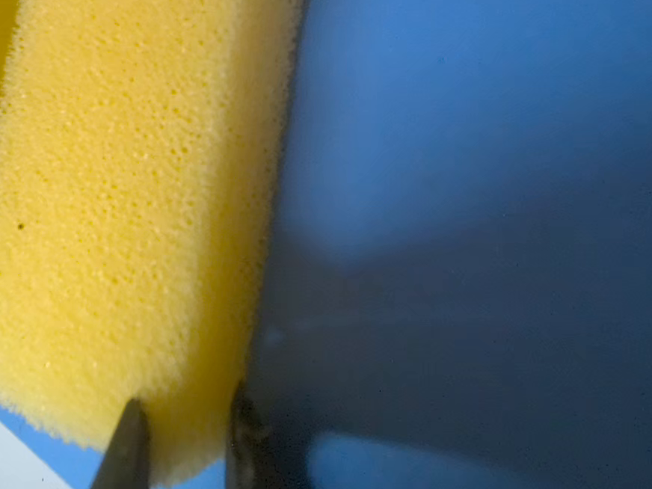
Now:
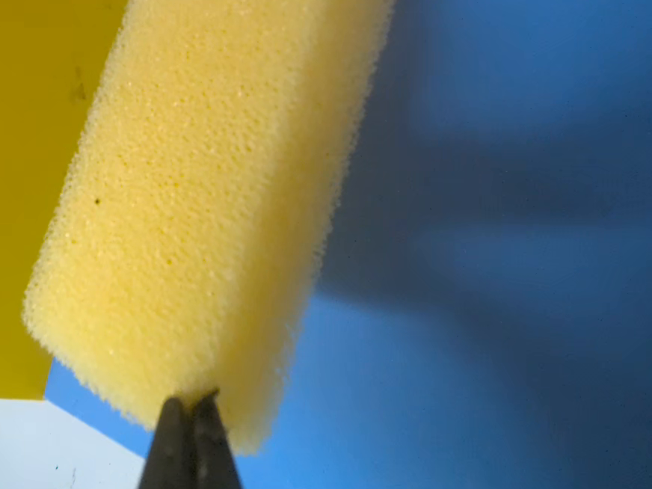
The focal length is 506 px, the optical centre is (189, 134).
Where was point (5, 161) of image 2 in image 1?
out of view
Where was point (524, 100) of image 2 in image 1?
out of view
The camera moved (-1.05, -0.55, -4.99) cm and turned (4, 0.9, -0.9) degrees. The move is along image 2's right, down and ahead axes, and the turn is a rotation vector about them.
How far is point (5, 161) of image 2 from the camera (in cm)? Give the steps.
In image 1: out of view, so can't triangulate
Depth by eye ≈ 20.9 cm
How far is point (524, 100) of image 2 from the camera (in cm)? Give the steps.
In image 1: out of view, so can't triangulate
Depth by eye ≈ 12.0 cm
